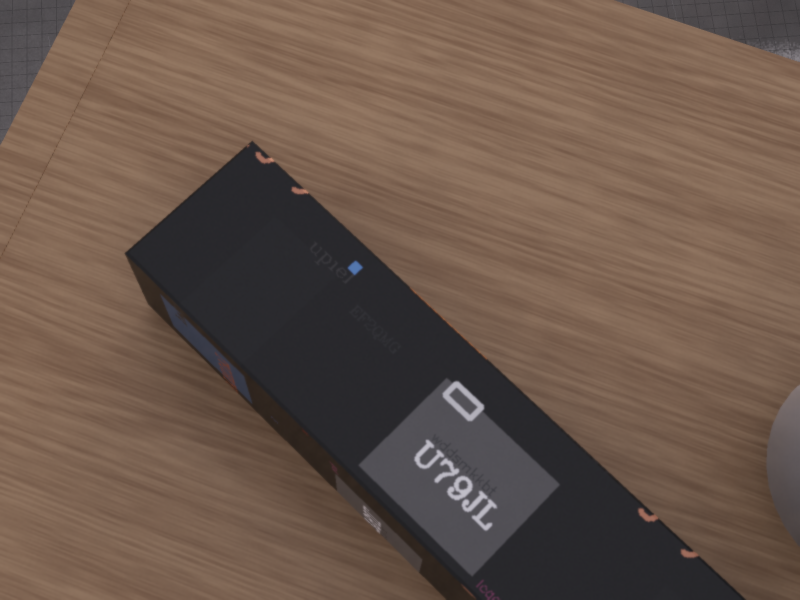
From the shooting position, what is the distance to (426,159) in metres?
0.403

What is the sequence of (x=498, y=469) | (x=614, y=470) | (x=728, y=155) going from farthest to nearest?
(x=728, y=155)
(x=614, y=470)
(x=498, y=469)

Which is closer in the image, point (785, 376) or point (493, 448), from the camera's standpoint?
point (493, 448)

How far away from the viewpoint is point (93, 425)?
375mm

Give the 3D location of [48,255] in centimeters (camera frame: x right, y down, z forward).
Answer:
(-9.9, -1.3, 39.1)

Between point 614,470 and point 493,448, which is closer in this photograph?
point 493,448

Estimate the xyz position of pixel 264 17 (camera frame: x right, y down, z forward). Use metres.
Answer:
(-0.041, -0.085, 0.417)

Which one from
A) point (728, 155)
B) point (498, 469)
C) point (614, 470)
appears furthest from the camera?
point (728, 155)

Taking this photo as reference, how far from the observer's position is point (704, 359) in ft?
1.263

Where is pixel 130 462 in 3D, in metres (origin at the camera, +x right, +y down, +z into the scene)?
(-0.072, 0.044, 0.372)

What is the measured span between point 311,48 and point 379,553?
0.151m

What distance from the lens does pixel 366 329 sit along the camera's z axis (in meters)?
0.342

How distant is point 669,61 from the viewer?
1.362 ft

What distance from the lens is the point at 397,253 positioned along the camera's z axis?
39.3 centimetres

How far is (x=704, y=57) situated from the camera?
0.416 metres

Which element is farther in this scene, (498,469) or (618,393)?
(618,393)

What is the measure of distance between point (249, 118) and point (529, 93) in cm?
8.3

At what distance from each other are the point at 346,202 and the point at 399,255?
0.073ft

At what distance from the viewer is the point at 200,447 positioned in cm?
37.4

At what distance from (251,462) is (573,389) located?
0.295ft

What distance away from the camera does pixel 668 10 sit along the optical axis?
0.984 meters

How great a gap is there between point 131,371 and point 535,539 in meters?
0.124

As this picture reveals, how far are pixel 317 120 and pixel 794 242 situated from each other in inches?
5.58
